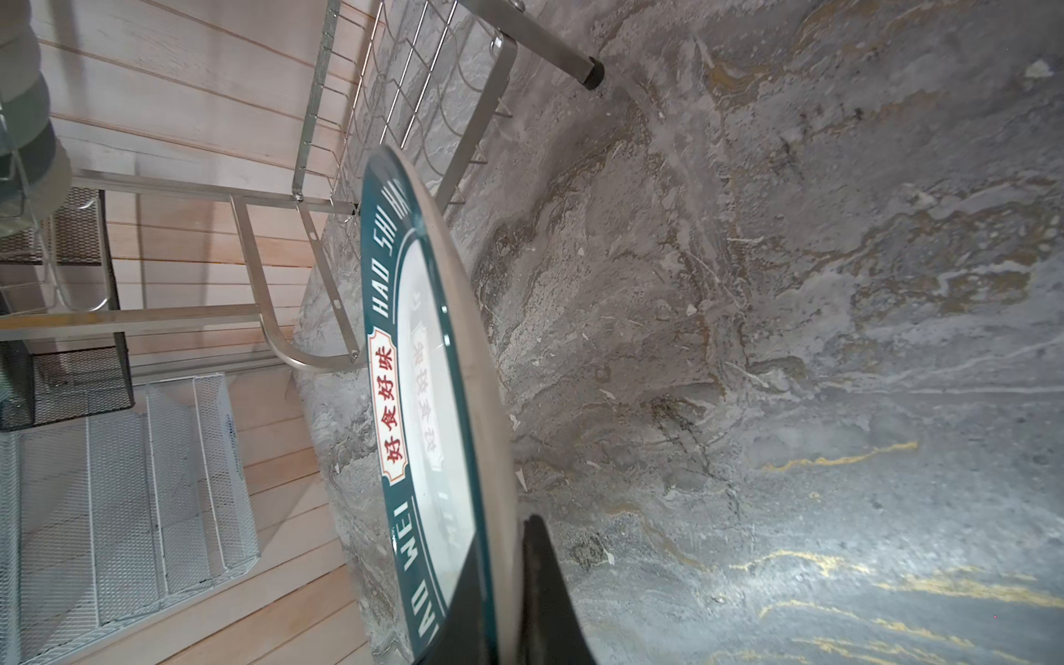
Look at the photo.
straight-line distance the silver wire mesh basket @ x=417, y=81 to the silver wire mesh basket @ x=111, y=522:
29.5 in
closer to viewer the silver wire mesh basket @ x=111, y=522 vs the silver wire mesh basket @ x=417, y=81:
the silver wire mesh basket @ x=417, y=81
